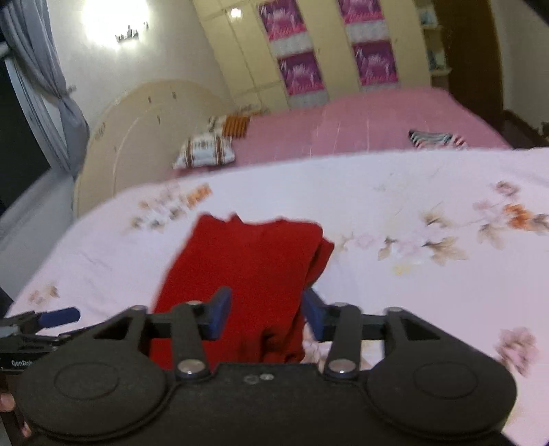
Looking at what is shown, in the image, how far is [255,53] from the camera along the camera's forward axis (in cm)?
202.9

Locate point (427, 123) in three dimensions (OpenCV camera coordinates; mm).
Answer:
(849, -593, 1078)

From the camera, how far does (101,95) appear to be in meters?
1.039

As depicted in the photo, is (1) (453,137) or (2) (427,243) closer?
(2) (427,243)

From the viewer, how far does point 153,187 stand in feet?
2.494

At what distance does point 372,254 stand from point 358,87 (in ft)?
7.692

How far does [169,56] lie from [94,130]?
3.107 feet

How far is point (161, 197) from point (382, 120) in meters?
1.249

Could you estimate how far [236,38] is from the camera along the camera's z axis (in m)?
1.937

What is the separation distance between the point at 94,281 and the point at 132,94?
1.303m

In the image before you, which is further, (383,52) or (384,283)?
(383,52)

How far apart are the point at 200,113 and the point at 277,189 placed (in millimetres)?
1680

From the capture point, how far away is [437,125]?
1.037 m

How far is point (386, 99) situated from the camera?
1.542 meters

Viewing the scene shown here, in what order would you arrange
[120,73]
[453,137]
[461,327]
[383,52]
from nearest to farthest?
[461,327]
[453,137]
[120,73]
[383,52]

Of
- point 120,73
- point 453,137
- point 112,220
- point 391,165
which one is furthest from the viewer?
point 120,73

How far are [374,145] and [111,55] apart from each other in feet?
5.285

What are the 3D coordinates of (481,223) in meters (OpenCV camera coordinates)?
(0.314, -0.015, 0.278)

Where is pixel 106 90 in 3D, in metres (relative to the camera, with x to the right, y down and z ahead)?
(-0.941, -0.825, 1.057)

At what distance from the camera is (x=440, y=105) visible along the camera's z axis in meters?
1.237

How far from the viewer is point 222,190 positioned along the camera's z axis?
58.0 cm

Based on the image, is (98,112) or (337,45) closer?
(98,112)

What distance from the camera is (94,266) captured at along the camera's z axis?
0.505 meters
